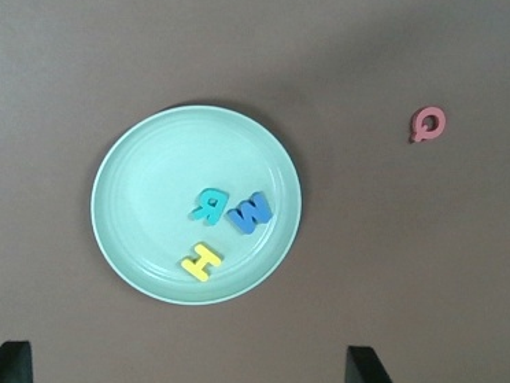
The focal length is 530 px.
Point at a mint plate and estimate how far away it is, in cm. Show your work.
Position in the image: (146, 194)
Edges: (122, 279), (268, 132)
Span in pixels = √((268 - 122)² + (279 - 132)²) = 207 px
True span ≈ 19.9 cm
Depth = focal length · true span / span in pixels = 530 · 19.9 / 207 = 51.0 cm
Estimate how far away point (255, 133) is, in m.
0.500
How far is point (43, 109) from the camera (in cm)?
48.7
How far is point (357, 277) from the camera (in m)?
0.575
